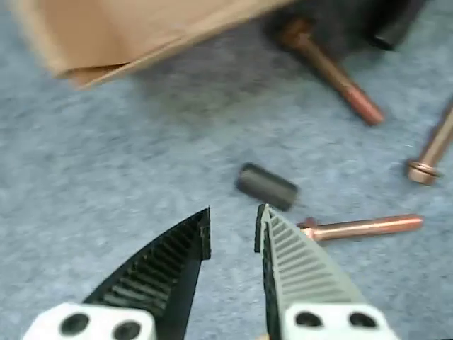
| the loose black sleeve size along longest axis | 3 cm |
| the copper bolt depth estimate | 19 cm |
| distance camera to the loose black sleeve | 17 cm |
